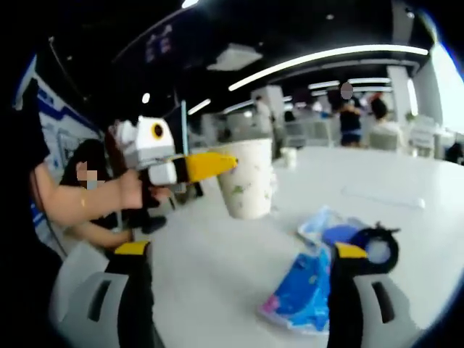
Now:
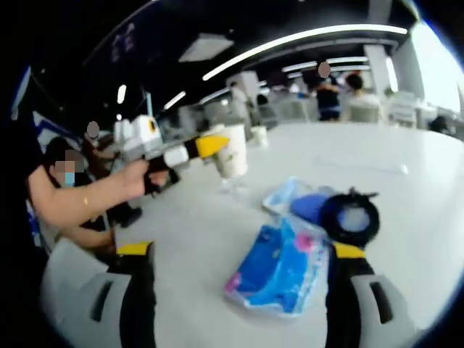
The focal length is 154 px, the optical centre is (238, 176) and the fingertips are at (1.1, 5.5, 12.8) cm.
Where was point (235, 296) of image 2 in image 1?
[275, 317]
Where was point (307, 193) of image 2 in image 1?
[338, 223]
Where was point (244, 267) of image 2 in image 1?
[281, 291]
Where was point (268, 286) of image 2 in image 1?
[306, 309]
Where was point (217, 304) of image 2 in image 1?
[251, 322]
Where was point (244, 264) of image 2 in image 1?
[281, 287]
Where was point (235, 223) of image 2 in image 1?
[269, 247]
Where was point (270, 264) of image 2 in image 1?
[307, 290]
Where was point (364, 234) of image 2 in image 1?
[385, 266]
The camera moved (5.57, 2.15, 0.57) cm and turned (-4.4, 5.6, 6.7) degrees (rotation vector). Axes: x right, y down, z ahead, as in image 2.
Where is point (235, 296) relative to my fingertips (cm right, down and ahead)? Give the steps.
Match in image 1: (275, 317)
Lens distortion: too large to triangulate
Depth ≈ 14.1 cm
Right of the camera ≈ -0.4 cm
Down from the camera ≈ 14.1 cm
Offset = (right, down, depth) - fingertips = (-0.4, 14.1, 14.1) - (1.1, 5.5, 12.8) = (-1.5, 8.6, 1.3) cm
Between the fingers? no
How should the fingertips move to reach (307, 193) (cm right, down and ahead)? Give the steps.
Match in image 1: (338, 223)
Lens distortion: too large to triangulate
Depth ≈ 29.7 cm
Right of the camera ≈ 14.4 cm
Down from the camera ≈ 3.5 cm
Offset = (right, down, depth) - fingertips = (14.4, 3.5, 29.7) - (1.1, 5.5, 12.8) = (13.3, -2.0, 16.9) cm
Between the fingers? no
